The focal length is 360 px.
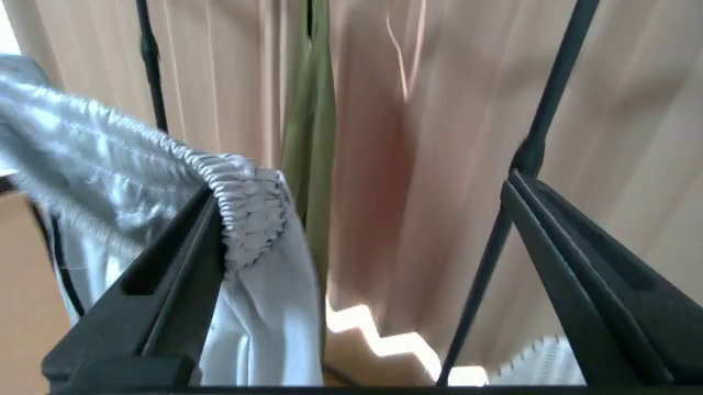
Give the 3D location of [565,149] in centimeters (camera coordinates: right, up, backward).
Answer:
(35.8, 7.9, -58.8)

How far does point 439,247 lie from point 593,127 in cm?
37.1

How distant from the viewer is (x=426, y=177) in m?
0.707

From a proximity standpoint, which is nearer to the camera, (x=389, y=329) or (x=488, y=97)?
(x=488, y=97)

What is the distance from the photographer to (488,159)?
0.644 m

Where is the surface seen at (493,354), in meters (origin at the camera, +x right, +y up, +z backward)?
(0.369, -0.401, -0.905)

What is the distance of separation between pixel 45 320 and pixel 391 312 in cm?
97.6

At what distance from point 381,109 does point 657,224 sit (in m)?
0.512

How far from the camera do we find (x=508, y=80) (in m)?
0.562

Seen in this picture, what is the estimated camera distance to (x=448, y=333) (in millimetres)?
909

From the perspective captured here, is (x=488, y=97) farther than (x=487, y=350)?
No

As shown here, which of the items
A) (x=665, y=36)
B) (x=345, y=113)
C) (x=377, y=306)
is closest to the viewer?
(x=665, y=36)

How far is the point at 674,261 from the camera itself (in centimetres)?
62.4

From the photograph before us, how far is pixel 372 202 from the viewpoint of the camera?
2.588ft

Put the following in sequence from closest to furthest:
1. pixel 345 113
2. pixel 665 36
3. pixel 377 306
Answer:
pixel 665 36 < pixel 345 113 < pixel 377 306

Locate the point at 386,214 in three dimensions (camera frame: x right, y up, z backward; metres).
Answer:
(0.083, -0.038, -0.796)

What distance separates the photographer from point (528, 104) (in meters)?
0.572

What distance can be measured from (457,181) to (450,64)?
0.221m

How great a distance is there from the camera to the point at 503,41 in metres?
0.533

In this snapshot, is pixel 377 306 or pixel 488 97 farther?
pixel 377 306

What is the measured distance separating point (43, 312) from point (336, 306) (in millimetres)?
845

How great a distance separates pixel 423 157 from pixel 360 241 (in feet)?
0.927

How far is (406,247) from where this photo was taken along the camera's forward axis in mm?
825
